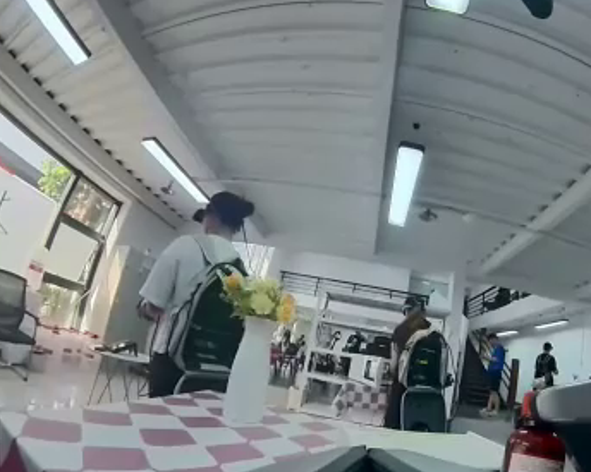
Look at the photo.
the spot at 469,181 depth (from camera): 2.38 metres
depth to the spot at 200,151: 3.11 metres
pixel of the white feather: White feather not found
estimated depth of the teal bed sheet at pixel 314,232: Not in this picture
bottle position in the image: 531,447
